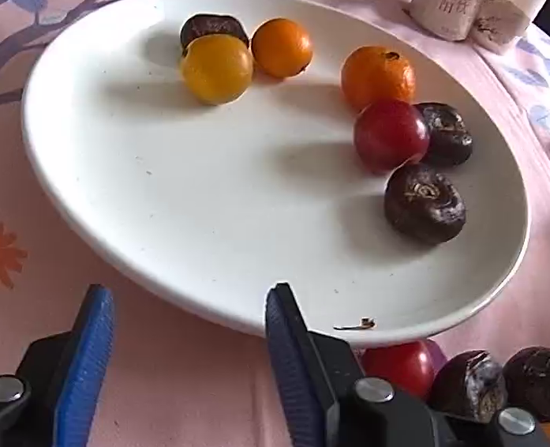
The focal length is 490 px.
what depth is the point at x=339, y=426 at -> 3.1 in
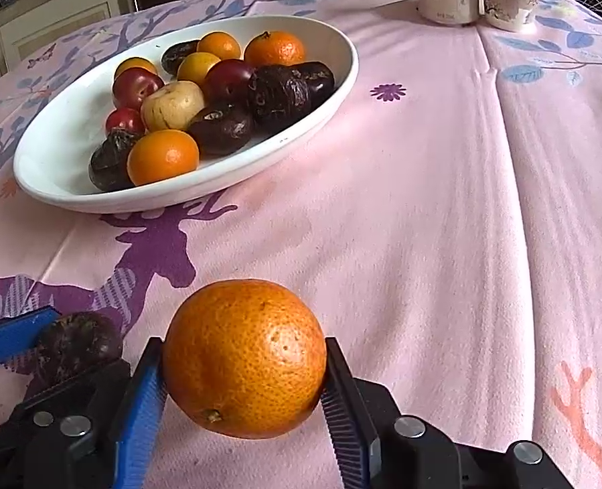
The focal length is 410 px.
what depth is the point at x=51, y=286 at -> 7.9 in
